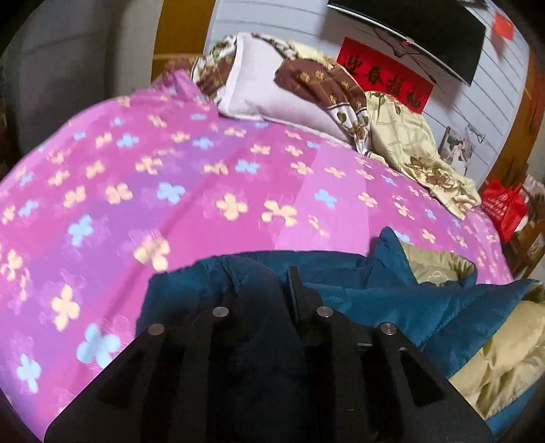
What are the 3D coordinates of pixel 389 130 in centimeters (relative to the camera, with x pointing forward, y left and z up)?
(67.0, -46.9, 36.4)

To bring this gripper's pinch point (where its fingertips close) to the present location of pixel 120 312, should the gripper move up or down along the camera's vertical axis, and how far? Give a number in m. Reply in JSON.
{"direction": "down", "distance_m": 0.037}

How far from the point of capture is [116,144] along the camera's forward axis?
0.28 m

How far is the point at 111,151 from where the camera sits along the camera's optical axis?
268 mm

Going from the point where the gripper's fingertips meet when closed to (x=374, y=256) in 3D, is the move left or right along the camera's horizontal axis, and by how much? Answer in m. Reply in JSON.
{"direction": "right", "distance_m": 0.128}

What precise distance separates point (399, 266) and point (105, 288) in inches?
12.05

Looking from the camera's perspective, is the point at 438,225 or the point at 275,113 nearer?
the point at 438,225

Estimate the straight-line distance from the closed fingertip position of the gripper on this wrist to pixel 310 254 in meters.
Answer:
0.09

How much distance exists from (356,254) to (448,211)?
493 mm

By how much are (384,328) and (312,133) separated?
539 millimetres

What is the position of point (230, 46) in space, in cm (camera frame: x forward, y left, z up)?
(57.0, 14.9, 65.9)

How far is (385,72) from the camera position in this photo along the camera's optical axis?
2.199 ft

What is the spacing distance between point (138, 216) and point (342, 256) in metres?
0.23

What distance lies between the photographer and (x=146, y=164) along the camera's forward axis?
0.869 feet

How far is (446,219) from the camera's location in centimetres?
41.1

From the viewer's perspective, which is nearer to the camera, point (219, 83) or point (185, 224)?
point (185, 224)

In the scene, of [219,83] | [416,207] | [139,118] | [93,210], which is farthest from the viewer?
[219,83]

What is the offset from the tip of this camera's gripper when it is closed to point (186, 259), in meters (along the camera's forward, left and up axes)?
(0.051, 0.076, 0.002)

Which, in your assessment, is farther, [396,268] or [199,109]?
[199,109]

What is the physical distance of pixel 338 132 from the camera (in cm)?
54.5

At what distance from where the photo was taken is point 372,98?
68.9 cm

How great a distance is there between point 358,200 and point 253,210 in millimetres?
190

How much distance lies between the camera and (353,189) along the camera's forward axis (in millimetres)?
354

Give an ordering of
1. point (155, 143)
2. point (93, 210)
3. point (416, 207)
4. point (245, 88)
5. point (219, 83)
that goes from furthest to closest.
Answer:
point (219, 83) > point (245, 88) > point (416, 207) > point (155, 143) > point (93, 210)

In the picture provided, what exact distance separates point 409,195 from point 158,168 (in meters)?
0.52

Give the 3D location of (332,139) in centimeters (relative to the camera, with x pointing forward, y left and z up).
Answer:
(54.1, -17.5, 23.6)

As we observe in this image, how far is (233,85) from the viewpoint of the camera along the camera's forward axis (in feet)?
1.57
